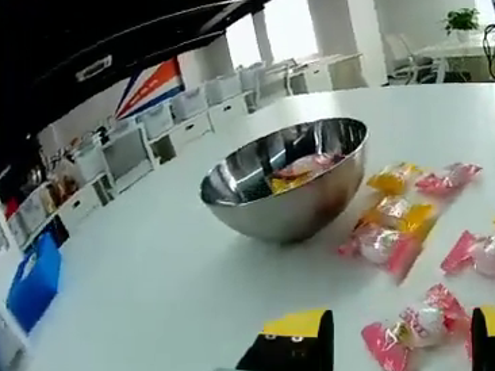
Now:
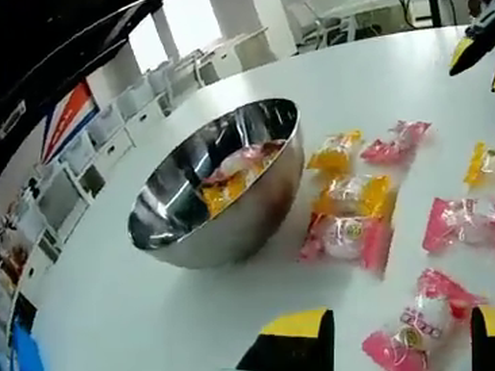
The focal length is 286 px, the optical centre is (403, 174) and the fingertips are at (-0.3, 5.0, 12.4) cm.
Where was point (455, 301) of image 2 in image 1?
[449, 314]
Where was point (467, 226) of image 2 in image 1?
[482, 257]
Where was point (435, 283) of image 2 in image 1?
[440, 297]
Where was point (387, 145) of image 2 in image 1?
[438, 179]
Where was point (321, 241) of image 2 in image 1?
[357, 241]
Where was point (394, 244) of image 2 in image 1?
[418, 260]
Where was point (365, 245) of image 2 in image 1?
[394, 254]
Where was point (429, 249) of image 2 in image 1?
[446, 270]
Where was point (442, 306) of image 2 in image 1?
[438, 316]
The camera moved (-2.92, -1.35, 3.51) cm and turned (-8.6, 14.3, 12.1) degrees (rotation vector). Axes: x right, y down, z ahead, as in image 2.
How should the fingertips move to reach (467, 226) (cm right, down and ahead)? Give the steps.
Match in image 1: (482, 257)
Lens distortion: too large to triangulate
Estimated depth ≈ 19.5 cm
Right of the camera ≈ 4.5 cm
Down from the camera ≈ 3.7 cm
From the fingertips = (right, down, depth) − fingertips = (4.5, 3.7, 19.5) − (-0.3, 5.0, 12.4) = (4.8, -1.3, 7.1) cm
Is that point where the fingertips would close? no
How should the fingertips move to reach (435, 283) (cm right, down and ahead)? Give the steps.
Match in image 1: (440, 297)
Lens distortion: small
With the camera's turn undone = (440, 297) rotated by (8.6, -14.3, -12.1) degrees = (388, 246)
Parallax in x = 388 − 435 = -47 px
Pixels from centre = 388 − 403 = -15 px
Depth = (focal length × move right − pixels from centre × move ahead) ÷ parallax = (286 × (-2.92) − (-15) × 3.51) ÷ (-47) = (-835.12 − (-52.65)) ÷ (-47) = -782.47 ÷ (-47) = 16.6 cm
Right of the camera ≈ 2.0 cm
Down from the camera ≈ 6.7 cm
From the fingertips = (right, down, depth) − fingertips = (2.0, 6.7, 16.6) − (-0.3, 5.0, 12.4) = (2.3, 1.7, 4.2) cm
Is that point where the fingertips would close? no
